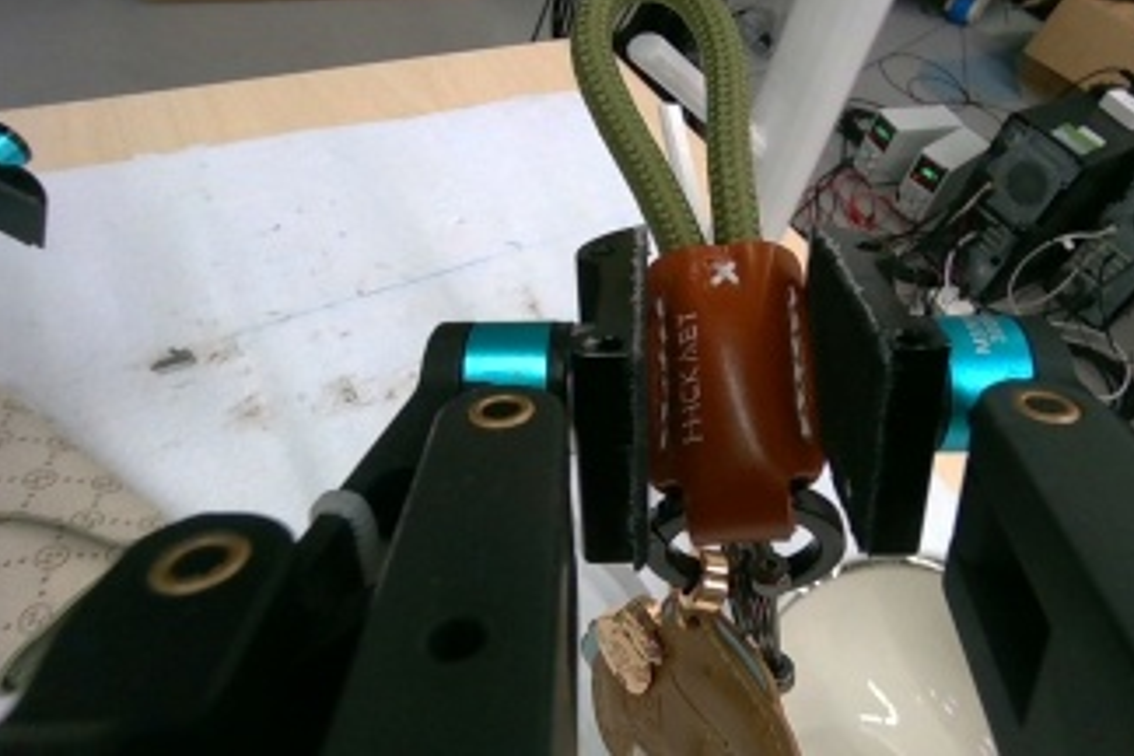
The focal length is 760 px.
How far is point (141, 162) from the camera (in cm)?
38.7
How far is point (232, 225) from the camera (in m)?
0.373
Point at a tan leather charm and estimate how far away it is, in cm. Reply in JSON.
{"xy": [733, 414], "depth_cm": 9.9}
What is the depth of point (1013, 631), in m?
0.071
